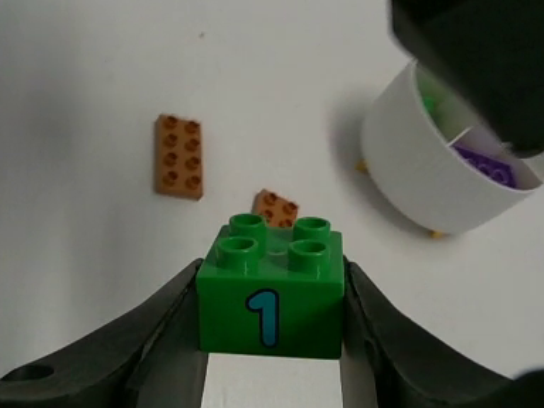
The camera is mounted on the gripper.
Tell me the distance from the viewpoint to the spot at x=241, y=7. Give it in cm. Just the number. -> 53.1
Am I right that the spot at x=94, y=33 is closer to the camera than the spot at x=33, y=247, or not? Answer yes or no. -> no
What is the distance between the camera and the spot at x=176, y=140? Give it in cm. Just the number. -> 39.8
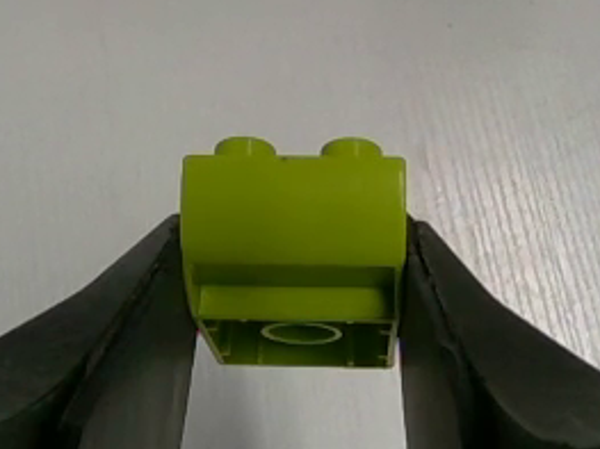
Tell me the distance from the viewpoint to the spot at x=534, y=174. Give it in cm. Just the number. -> 33.4
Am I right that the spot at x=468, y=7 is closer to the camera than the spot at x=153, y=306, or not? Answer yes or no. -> no
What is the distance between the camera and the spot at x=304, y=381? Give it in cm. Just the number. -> 32.3
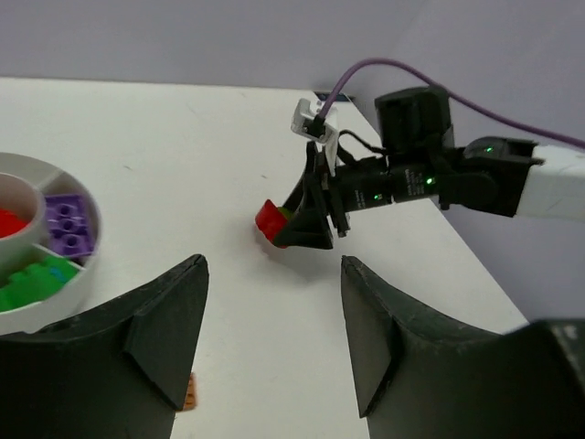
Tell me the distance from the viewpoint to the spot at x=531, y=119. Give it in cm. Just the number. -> 67.2
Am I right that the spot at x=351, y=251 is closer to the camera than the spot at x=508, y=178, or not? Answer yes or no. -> no
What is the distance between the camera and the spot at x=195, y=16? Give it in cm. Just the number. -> 52.8
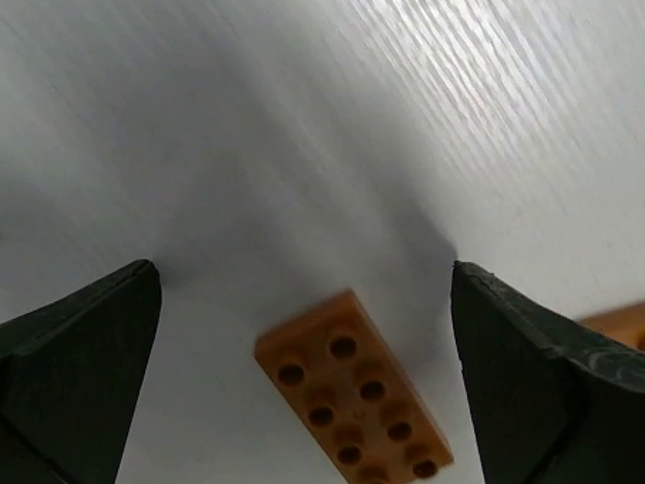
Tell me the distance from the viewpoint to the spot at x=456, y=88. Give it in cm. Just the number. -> 13.6
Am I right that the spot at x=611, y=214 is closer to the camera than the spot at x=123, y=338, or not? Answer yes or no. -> no
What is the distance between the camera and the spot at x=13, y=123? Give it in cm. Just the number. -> 13.6
